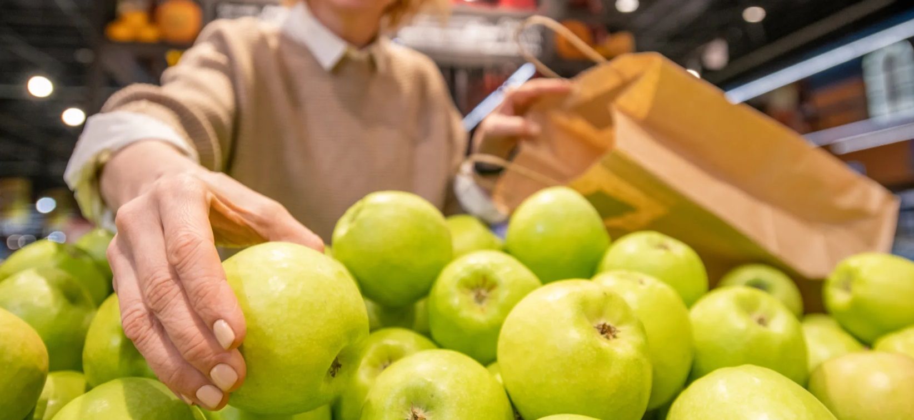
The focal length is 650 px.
### For this photo, is the brown paper bag or the green apple at (x=294, y=327) closer to the camera?
The green apple.

### What's the distance to the beige sweater from the camera position, in centimeters?
76.4 cm.

### which one closer to camera, the paper bag handle at (x=559, y=32) or pixel (x=345, y=176)?
The paper bag handle at (x=559, y=32).

### Work out how far pixel (x=361, y=256) is from the camera's viewpoint. (in centimeters)
43.1 cm.

### Pixel (x=544, y=95) is how far from the camera, in centimeters?
65.1 cm.

### Estimate the distance from the camera to pixel (x=186, y=206). (in centimeters)
31.0 cm.

